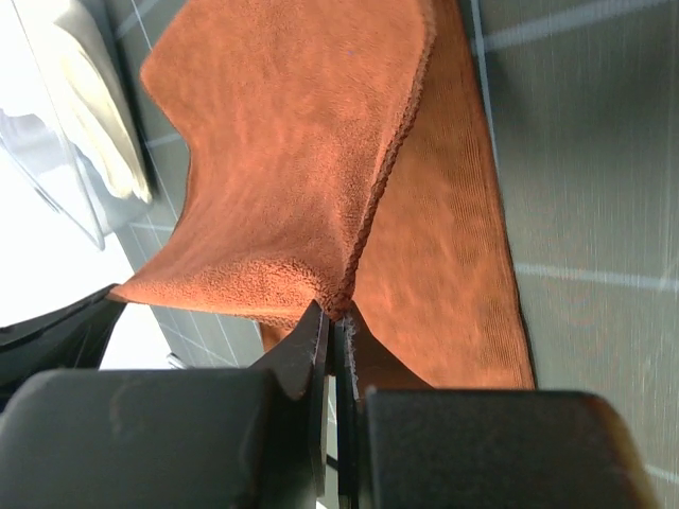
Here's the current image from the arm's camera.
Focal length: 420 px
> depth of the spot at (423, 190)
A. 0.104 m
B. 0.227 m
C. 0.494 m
B.
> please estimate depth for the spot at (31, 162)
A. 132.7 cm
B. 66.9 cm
B.
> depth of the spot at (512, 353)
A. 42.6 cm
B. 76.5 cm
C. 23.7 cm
C.
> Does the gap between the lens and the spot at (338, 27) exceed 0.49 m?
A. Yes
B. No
B.
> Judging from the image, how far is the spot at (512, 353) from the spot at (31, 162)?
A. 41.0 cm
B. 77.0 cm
B.
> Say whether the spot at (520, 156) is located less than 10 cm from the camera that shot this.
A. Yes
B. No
B.
